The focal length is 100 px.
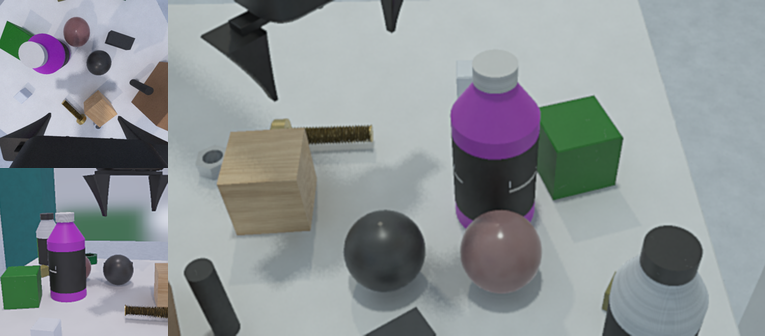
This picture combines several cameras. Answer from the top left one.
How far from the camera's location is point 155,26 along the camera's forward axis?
0.233 meters

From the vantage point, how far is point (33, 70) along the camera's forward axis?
0.252 meters

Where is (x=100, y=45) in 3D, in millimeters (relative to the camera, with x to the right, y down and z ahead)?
(39, -95, 240)

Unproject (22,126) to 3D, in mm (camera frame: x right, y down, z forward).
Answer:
(-198, 136, 302)

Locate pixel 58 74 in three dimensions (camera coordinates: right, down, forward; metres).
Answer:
(-0.070, -0.025, 0.258)

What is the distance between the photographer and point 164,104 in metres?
0.198

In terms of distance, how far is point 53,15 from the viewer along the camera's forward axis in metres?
0.218

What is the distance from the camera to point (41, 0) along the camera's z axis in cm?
20.8

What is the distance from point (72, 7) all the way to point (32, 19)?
0.312 feet

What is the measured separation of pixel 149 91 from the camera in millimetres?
209

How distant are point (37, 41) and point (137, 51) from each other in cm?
23.2

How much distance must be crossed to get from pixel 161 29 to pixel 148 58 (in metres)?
0.069

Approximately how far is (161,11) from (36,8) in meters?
0.279

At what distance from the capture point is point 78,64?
0.252 m

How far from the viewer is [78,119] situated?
10.89 inches

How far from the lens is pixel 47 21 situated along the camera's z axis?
0.220 metres

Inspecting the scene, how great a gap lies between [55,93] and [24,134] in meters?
0.193
